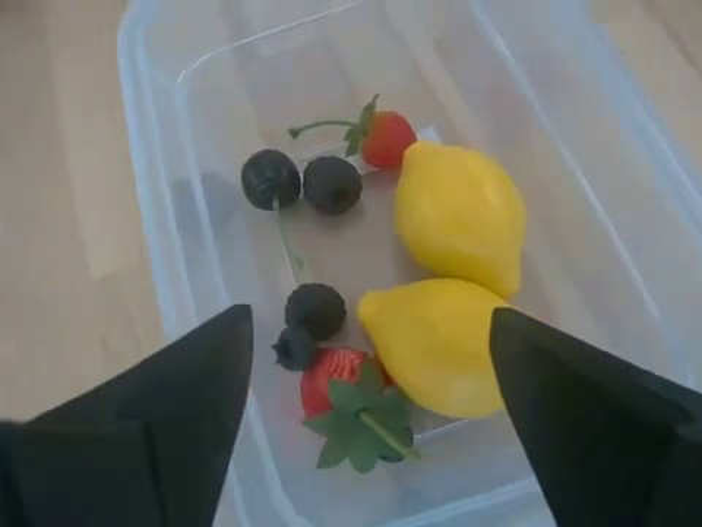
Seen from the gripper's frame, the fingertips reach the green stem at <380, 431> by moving 0.7 centimeters right, 4.9 centimeters down and 2.6 centimeters forward.
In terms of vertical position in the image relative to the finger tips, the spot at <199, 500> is further down.
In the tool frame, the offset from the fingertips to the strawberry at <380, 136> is 1.2 centimeters right, 3.4 centimeters up and 10.5 centimeters forward.
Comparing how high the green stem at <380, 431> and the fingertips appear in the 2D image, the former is lower.
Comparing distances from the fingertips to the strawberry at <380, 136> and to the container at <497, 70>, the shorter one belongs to the strawberry.
